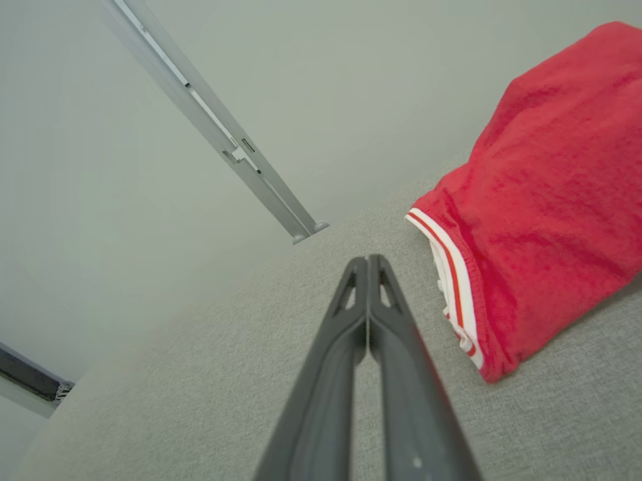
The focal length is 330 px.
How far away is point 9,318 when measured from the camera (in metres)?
1.06

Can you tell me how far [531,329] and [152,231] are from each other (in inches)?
35.47

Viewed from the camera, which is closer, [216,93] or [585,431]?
[585,431]

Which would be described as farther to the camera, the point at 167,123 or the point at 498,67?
the point at 167,123

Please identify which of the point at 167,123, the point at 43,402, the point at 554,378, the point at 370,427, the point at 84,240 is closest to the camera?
the point at 554,378

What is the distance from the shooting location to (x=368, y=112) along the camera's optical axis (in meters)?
0.71

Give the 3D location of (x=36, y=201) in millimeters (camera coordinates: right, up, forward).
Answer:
(-693, 96, 852)

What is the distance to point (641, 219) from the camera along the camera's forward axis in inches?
6.20

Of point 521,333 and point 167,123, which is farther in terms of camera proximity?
point 167,123

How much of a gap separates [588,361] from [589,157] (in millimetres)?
117

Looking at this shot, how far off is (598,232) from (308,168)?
2.158 feet

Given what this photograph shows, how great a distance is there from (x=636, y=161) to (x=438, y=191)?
152mm

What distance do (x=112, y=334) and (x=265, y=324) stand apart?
3.115 feet

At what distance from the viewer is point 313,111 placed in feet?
2.34

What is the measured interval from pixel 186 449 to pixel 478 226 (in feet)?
1.01

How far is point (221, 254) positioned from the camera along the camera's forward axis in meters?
0.92

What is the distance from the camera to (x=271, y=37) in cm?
64.5

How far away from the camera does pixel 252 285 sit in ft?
1.56

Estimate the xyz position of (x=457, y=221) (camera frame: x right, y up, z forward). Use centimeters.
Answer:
(10.9, 1.5, 25.3)

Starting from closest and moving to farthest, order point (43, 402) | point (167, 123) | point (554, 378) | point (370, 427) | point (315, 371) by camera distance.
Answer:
point (315, 371), point (554, 378), point (370, 427), point (167, 123), point (43, 402)

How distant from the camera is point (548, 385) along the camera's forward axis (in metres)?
0.17

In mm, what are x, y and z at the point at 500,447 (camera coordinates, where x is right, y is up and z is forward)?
(93, -108, 161)

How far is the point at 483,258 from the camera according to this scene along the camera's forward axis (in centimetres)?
21.9
